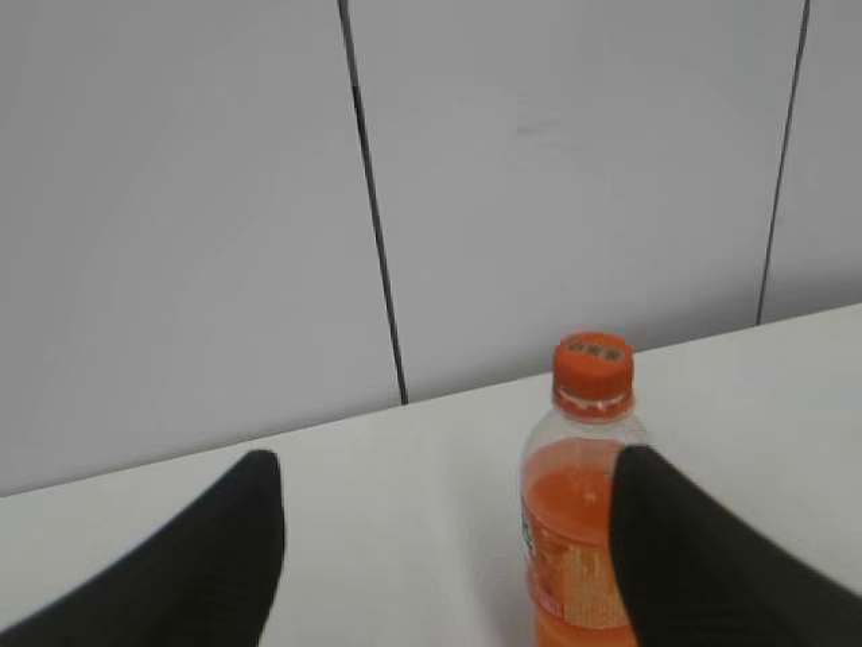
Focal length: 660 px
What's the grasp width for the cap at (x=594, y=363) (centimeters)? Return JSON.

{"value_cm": 2.8}

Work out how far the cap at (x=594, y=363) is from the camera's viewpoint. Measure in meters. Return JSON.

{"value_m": 0.244}

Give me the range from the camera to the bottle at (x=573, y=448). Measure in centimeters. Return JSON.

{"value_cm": 25.7}

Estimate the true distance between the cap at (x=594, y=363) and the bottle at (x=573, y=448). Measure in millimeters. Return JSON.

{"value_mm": 37}

